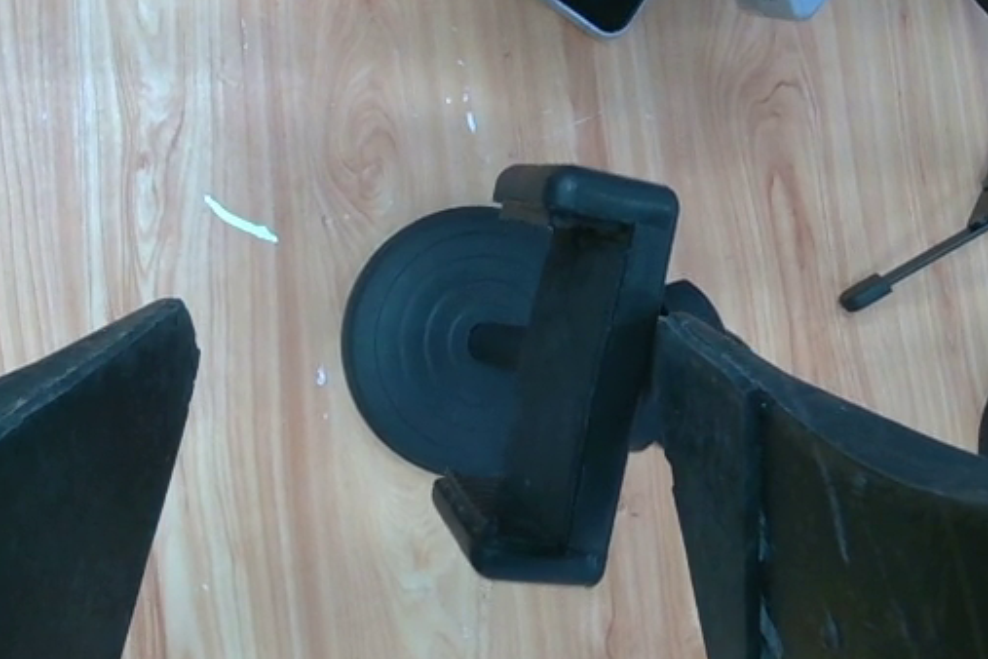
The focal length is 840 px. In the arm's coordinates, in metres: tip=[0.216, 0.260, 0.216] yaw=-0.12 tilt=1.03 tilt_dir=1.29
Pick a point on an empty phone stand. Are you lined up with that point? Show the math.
Empty phone stand: pixel (571, 365)
Going straight down, the gripper lands at: (320, 329)
Offset right in the picture ≈ 0.028 m
Offset up in the picture ≈ -0.008 m
Picture right, in the arm's axes = (cos(yaw), sin(yaw)) = (cos(-0.12), sin(-0.12)) = (0.993, -0.120)
Picture up, in the arm's axes = (-sin(yaw), cos(yaw)) = (0.120, 0.993)
Move = offset right × picture right + offset up × picture up = 0.028 × (0.993, -0.120) + (-0.008) × (0.120, 0.993) = (0.027, -0.011) m
Target = tip + move = (0.216, 0.260) + (0.027, -0.011) = (0.243, 0.249) m
Distance to move = √(0.027² + (-0.011)²) = 0.029 m
Lined up (within 0.02 m)? 0.029 ≥ 0.02, so no
